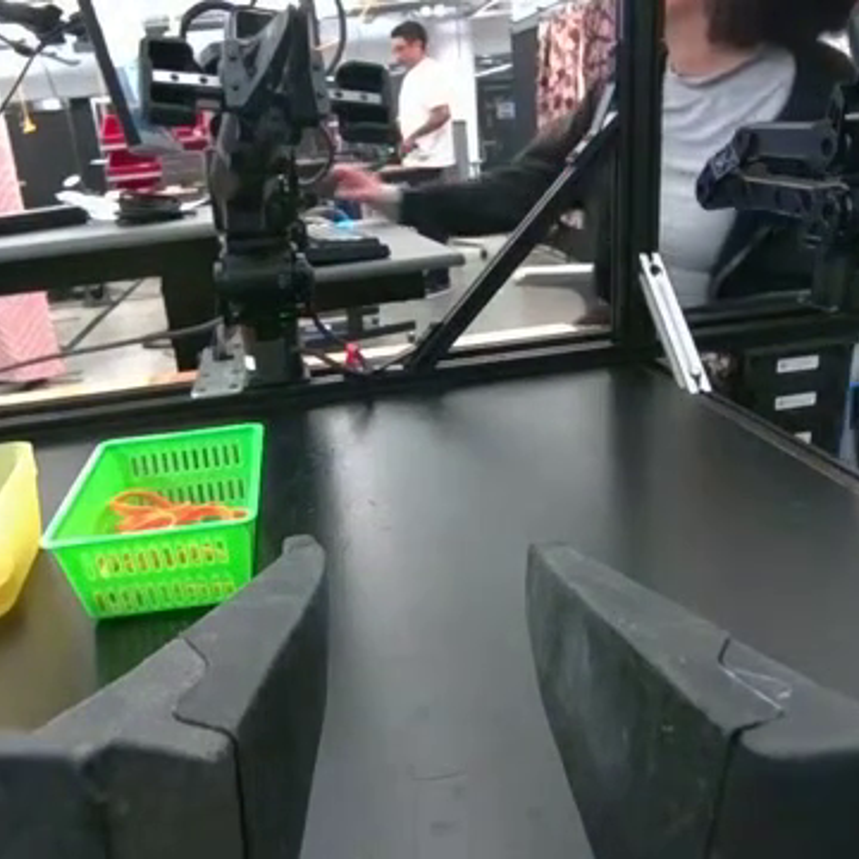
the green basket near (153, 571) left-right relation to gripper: Left.
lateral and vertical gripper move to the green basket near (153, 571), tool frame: 12.1 centimeters to the left, 15.2 centimeters down.
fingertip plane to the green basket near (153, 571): 26.5 centimeters.
